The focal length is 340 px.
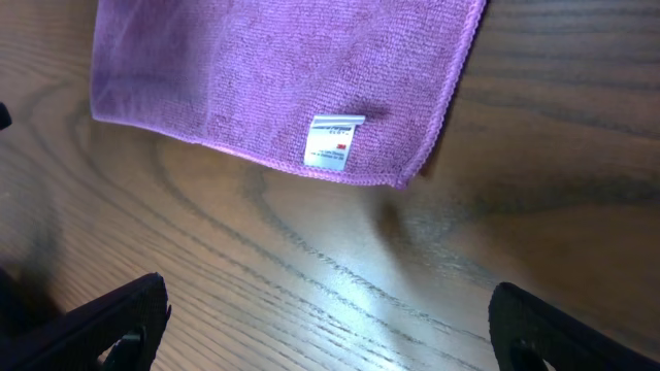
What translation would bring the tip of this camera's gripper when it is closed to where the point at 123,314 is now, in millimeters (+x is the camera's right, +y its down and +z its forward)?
(-46, -5, -19)

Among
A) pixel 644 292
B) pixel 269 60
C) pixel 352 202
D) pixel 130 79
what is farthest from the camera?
pixel 130 79

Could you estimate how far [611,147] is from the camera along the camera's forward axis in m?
0.11

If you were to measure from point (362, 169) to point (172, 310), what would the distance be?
6.14 inches

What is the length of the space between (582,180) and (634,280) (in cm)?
3.5

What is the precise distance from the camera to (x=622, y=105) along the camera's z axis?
0.11 m

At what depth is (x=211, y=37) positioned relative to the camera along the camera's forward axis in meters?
0.20

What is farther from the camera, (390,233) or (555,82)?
(390,233)

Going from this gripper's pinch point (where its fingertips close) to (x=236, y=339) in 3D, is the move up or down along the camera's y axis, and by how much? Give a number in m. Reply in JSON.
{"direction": "down", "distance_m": 0.051}

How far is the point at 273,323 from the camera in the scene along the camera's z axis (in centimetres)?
17.2

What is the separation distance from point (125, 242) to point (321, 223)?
0.16 metres

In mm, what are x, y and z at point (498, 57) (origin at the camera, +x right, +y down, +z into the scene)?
(66, -49, 128)

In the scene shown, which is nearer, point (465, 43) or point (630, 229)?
point (630, 229)

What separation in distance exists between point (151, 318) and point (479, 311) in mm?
113

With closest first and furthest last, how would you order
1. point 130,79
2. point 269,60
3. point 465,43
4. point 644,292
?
point 644,292 < point 465,43 < point 269,60 < point 130,79

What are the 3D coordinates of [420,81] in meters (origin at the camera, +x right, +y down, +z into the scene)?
(0.039, -0.042, 0.138)

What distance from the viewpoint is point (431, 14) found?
137 mm

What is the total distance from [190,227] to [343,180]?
112 mm

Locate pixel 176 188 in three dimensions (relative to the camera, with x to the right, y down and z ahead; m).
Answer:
(-0.096, 0.003, 0.213)

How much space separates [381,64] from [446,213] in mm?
68

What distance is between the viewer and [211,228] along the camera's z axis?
0.645ft

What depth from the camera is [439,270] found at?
13.5 cm

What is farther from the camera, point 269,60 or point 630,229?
point 269,60

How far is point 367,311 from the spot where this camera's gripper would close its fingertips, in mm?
61

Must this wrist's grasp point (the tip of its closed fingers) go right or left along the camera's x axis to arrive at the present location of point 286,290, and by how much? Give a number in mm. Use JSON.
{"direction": "left", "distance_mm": 20}

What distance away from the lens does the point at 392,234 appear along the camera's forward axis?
0.14 metres

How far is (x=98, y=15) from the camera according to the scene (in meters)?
0.24
